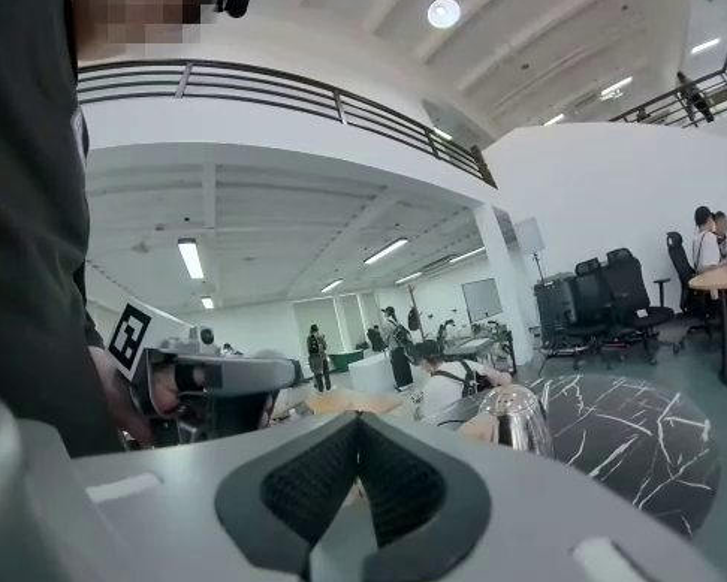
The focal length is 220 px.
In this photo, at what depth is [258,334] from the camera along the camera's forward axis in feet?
16.520

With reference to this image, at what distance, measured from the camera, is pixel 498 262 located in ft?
10.073

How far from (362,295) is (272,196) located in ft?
10.599

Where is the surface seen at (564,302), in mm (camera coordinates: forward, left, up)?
(2335, -2596, -126)

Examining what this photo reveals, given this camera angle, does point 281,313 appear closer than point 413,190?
No

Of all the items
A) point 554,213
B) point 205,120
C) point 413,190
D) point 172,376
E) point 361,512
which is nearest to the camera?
point 172,376

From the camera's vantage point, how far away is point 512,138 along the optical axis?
3.258 metres

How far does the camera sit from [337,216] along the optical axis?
3.220m

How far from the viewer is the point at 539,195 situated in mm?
3050

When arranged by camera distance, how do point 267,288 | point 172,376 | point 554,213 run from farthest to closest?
point 267,288 → point 554,213 → point 172,376

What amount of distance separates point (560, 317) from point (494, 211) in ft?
6.740

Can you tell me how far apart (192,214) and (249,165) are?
1.246 m

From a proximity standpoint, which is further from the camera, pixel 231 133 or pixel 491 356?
pixel 491 356

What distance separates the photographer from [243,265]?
3868 mm

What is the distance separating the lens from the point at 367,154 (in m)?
1.977

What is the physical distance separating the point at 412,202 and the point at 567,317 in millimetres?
2718

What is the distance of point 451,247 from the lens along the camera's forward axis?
15.789ft

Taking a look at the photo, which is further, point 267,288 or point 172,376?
point 267,288

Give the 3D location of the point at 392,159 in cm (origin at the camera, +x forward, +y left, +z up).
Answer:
(217.1, -29.8, 137.3)

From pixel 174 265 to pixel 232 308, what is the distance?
6.948 ft

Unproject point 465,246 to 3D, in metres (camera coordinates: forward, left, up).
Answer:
(4.709, -2.260, 1.010)

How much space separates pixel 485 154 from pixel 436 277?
2836 mm

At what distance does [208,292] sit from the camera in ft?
14.681
